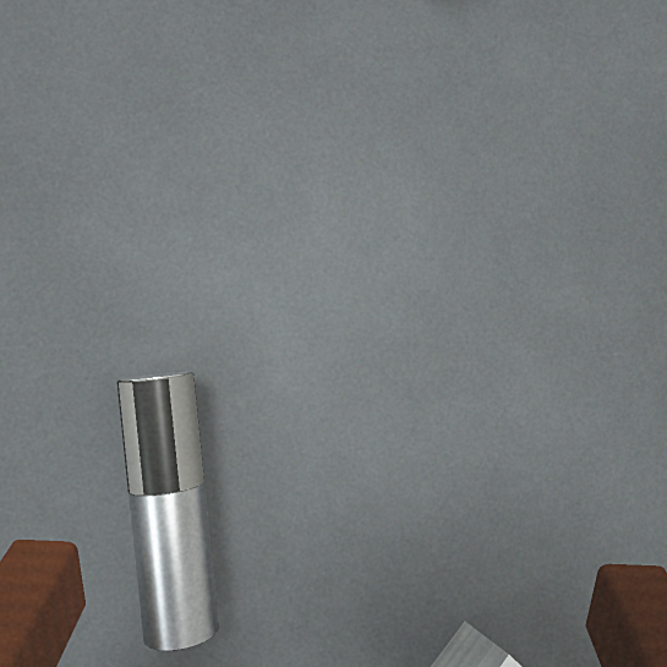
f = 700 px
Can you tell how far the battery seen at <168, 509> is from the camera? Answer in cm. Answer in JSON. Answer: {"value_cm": 12.6}
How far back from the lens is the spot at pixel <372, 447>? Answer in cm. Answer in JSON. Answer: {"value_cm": 15.4}
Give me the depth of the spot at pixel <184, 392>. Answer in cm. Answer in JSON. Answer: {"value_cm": 12.9}
